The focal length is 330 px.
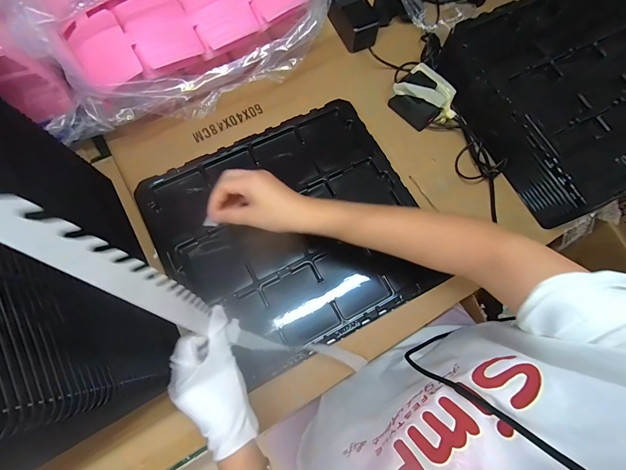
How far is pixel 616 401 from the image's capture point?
0.21m

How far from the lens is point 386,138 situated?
52.6 centimetres

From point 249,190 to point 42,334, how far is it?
22.8 centimetres

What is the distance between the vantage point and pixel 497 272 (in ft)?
1.16

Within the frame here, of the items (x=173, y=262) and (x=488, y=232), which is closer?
(x=488, y=232)

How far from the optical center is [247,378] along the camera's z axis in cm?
41.5

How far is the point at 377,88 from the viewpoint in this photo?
21.61 inches

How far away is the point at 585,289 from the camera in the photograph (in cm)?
27.0

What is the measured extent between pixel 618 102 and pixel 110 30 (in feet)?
2.31

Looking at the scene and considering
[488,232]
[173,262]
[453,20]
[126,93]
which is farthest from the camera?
[453,20]

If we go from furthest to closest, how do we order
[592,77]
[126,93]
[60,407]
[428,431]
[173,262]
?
[592,77] > [173,262] > [126,93] > [428,431] > [60,407]

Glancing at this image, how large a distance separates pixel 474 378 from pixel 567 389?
0.07 metres

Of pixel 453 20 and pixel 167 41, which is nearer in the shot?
pixel 167 41

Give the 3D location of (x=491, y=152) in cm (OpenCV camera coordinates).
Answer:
(28.6, -13.3, 52.2)

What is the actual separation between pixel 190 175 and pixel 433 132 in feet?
1.31

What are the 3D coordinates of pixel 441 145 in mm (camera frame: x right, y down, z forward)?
(212, -147, 536)

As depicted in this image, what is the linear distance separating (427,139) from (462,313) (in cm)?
31.8

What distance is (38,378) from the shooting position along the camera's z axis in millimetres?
198

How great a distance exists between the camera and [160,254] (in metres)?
0.47

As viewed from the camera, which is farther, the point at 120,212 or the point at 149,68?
the point at 120,212

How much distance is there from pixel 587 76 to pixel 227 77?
55.8 cm

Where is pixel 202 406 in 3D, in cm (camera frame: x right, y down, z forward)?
(-11.7, 18.2, 34.4)

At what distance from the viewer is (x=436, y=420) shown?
28.5 centimetres
